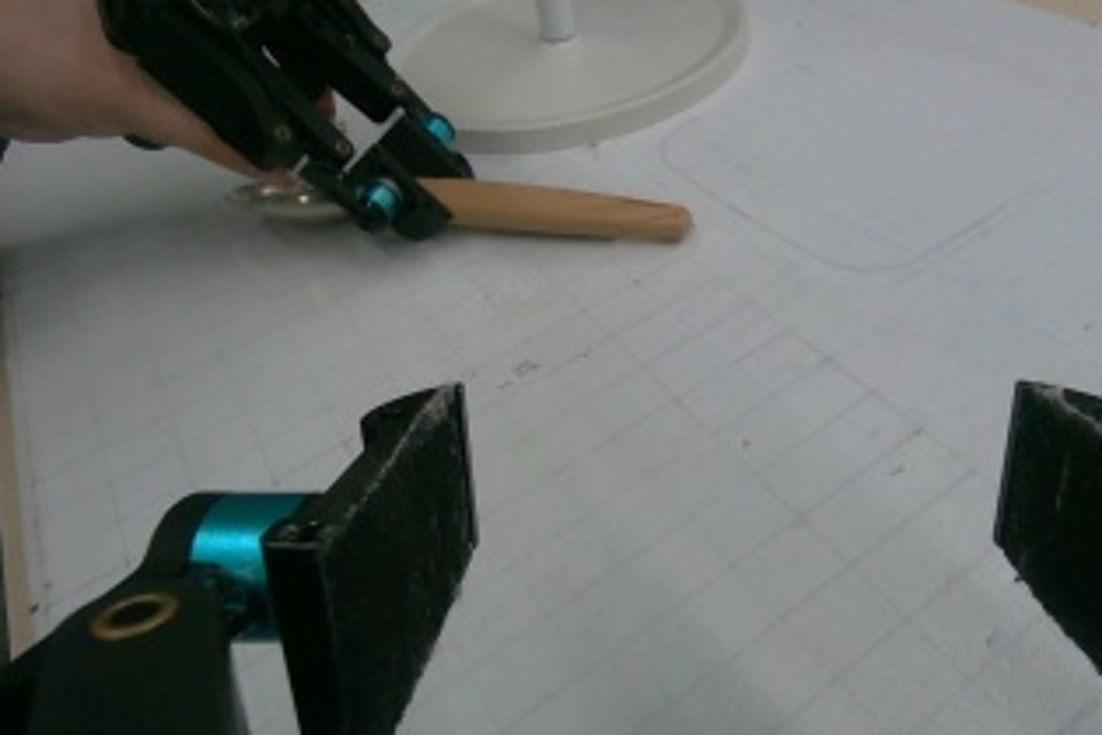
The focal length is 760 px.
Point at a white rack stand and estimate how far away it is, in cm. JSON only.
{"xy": [557, 64], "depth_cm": 40.2}
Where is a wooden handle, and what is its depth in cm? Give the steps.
Location: (519, 208)
Edge pixels: (444, 201), (691, 224)
Apparent size = √((691 − 444)² + (224 − 201)²) = 248 px
Real size ≈ 10.1 cm
Depth = focal length × real size ÷ apparent size = 760 × 10.1 ÷ 248 = 31.0 cm
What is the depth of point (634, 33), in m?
0.415
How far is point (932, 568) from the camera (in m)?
0.195
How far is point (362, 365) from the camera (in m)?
0.277
